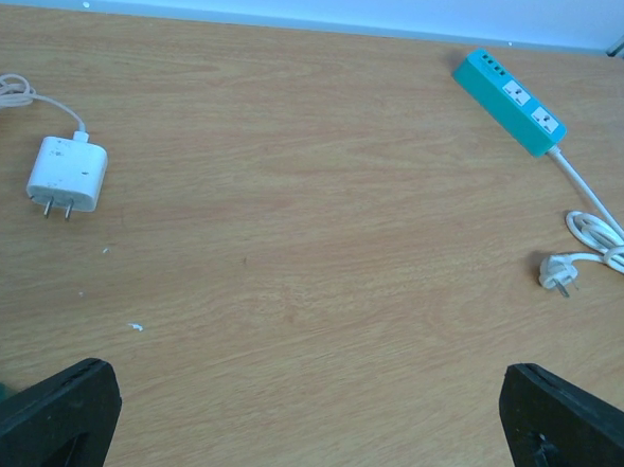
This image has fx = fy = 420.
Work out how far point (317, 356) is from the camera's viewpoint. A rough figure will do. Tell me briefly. Point (317, 356) is at a depth of 12 in.
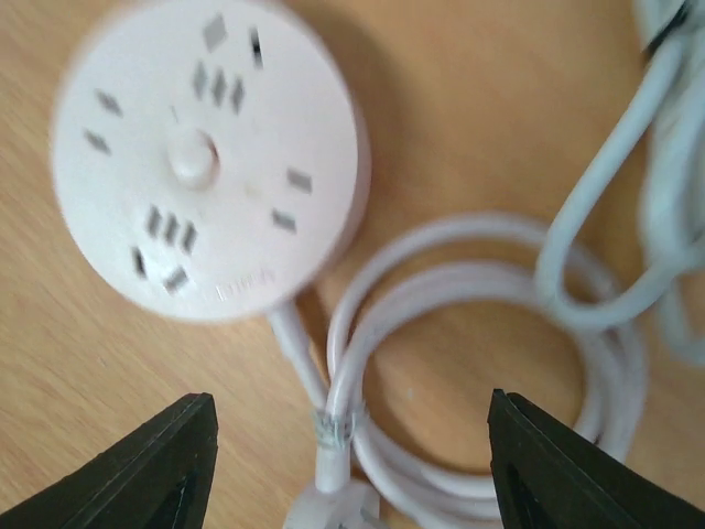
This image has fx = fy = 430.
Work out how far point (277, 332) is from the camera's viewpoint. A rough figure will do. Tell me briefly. Point (277, 332) is at a depth of 6 in.
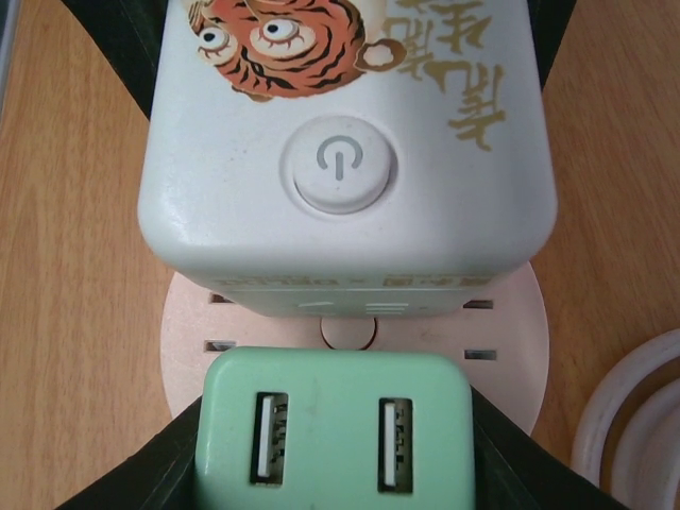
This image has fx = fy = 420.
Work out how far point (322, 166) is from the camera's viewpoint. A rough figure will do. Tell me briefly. Point (322, 166) is at a depth of 2 in.
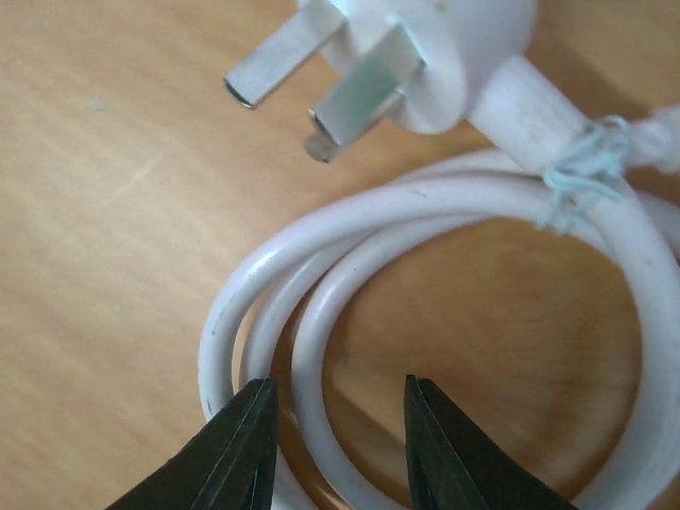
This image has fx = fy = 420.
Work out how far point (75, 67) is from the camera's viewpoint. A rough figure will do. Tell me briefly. Point (75, 67) is at a depth of 4 in.
